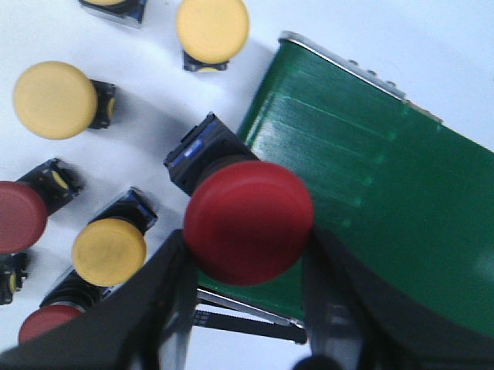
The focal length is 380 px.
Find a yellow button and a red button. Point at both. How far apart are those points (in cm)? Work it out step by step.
Yellow button: at (55, 98), depth ≈ 18.6 cm
Red button: at (249, 220), depth ≈ 10.7 cm
Offset across the image ≈ 10.6 cm
Depth offset = 18.6 - 10.7 = 7.9 cm
Straight-line distance = √(offset across the image² + depth offset²) = √(10.6² + 7.9²) = 13.2 cm
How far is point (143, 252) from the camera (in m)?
0.209
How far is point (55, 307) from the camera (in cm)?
20.8
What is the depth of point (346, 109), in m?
0.219
